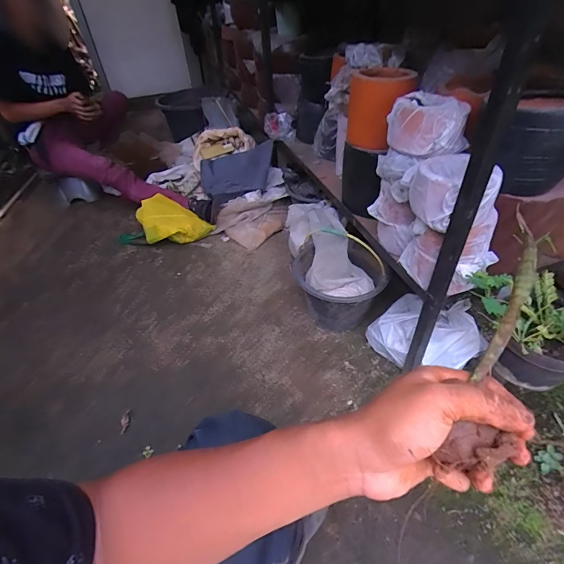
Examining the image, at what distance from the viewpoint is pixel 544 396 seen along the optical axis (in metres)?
0.887

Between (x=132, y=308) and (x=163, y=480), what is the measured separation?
1.068 metres

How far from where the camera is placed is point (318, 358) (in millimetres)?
1029

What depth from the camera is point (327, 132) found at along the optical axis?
1.332 m

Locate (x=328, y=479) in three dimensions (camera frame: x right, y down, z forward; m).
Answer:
(0.033, 0.143, 0.248)

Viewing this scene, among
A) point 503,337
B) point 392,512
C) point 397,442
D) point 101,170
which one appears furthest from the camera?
point 101,170

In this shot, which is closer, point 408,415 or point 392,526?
point 408,415

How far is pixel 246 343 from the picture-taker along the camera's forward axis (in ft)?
3.601

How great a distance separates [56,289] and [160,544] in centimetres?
145.9

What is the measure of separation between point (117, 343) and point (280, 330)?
0.540m

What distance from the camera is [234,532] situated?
26.8cm

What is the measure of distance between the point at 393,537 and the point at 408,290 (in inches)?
24.70

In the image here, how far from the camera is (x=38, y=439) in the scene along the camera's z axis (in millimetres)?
977

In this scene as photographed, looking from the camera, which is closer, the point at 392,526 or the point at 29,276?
the point at 392,526

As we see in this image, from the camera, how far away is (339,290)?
1.042 meters

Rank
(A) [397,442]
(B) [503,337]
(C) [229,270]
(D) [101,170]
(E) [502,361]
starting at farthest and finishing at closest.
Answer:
1. (D) [101,170]
2. (C) [229,270]
3. (E) [502,361]
4. (B) [503,337]
5. (A) [397,442]

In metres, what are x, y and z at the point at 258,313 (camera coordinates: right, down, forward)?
(-0.083, 0.109, 1.200)

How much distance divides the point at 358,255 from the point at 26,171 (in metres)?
2.007

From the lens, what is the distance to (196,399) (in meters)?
1.006

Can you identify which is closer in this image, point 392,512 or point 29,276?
point 392,512

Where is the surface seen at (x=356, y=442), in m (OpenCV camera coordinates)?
(0.051, 0.111, 0.238)

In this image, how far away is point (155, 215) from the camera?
1.475 meters

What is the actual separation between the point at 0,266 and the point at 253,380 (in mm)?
1322
